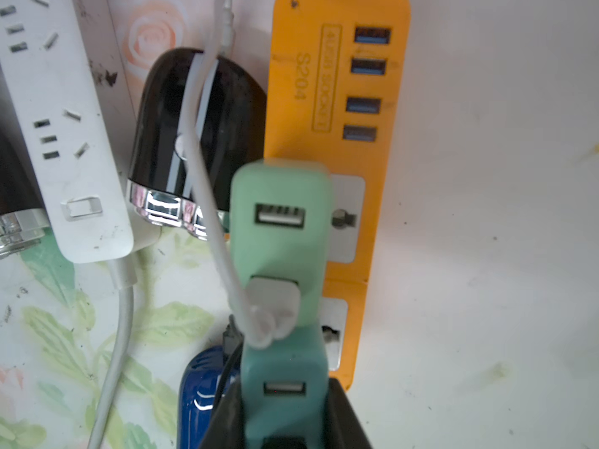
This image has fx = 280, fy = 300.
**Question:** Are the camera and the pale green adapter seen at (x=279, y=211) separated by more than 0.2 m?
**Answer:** No.

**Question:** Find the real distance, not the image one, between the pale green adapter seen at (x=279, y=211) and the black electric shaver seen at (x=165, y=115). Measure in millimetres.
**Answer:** Approx. 73 mm.

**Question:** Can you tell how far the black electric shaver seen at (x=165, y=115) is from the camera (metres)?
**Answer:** Approx. 0.117 m.

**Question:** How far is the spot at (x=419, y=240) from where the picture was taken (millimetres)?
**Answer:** Approx. 152 mm.

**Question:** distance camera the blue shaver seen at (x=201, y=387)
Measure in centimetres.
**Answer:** Approx. 14.4 cm.

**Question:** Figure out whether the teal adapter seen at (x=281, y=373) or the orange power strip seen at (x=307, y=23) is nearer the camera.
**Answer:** The teal adapter.

